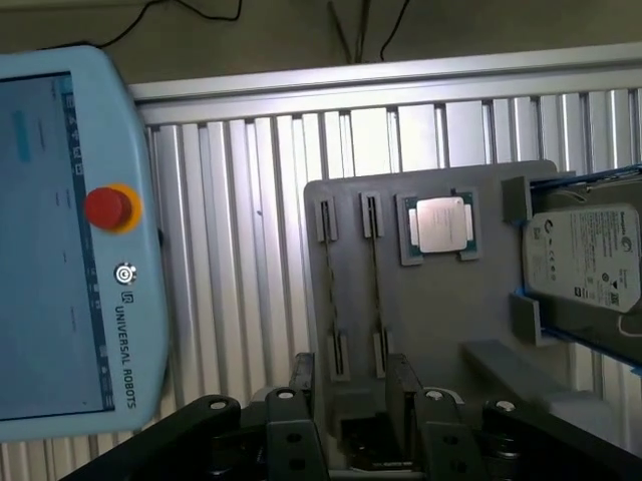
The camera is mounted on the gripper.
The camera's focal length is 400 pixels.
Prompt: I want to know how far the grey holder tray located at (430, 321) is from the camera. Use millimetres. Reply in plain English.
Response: In this image, the depth of the grey holder tray located at (430, 321) is roughly 325 mm.

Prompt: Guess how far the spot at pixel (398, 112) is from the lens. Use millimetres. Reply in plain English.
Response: In camera coordinates, the spot at pixel (398, 112) has a depth of 329 mm.

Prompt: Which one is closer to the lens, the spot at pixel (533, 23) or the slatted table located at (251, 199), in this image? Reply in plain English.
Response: For the spot at pixel (533, 23) versus the slatted table located at (251, 199), closer to the camera is the slatted table located at (251, 199).

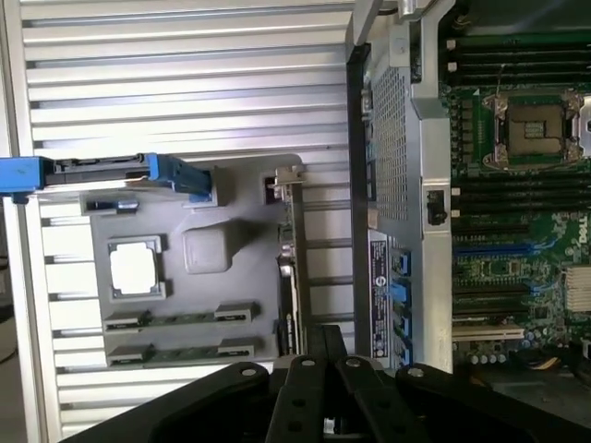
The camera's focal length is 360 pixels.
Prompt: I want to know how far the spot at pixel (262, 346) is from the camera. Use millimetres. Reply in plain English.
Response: In this image, the depth of the spot at pixel (262, 346) is roughly 374 mm.

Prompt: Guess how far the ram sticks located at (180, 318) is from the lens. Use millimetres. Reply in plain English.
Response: In camera coordinates, the ram sticks located at (180, 318) has a depth of 367 mm.

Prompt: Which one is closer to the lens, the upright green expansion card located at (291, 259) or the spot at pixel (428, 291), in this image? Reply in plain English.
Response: For the upright green expansion card located at (291, 259) versus the spot at pixel (428, 291), closer to the camera is the spot at pixel (428, 291).

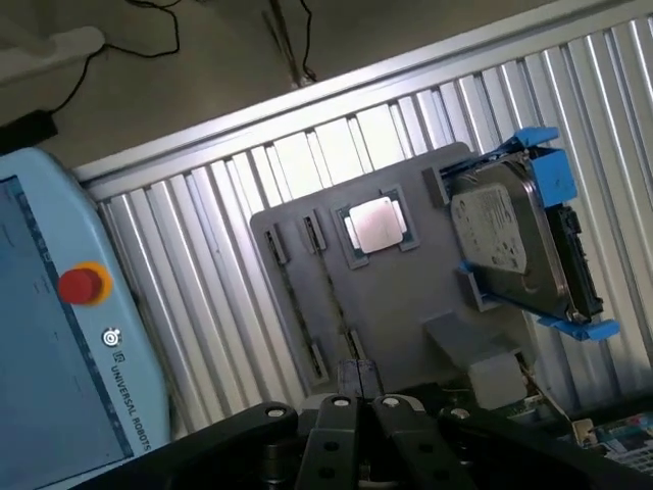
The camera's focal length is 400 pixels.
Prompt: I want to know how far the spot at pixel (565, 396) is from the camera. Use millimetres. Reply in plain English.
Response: In this image, the depth of the spot at pixel (565, 396) is roughly 378 mm.

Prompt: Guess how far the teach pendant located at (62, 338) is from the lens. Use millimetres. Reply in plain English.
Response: In camera coordinates, the teach pendant located at (62, 338) has a depth of 345 mm.

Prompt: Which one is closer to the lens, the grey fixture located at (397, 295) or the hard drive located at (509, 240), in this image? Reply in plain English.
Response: For the grey fixture located at (397, 295) versus the hard drive located at (509, 240), closer to the camera is the hard drive.

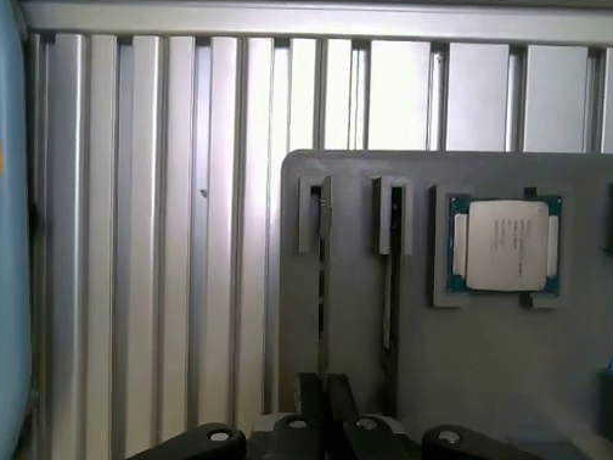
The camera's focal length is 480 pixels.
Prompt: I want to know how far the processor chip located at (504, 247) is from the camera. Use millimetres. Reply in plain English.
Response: In this image, the depth of the processor chip located at (504, 247) is roughly 227 mm.

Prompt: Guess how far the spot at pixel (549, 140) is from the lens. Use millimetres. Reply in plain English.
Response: In camera coordinates, the spot at pixel (549, 140) has a depth of 247 mm.

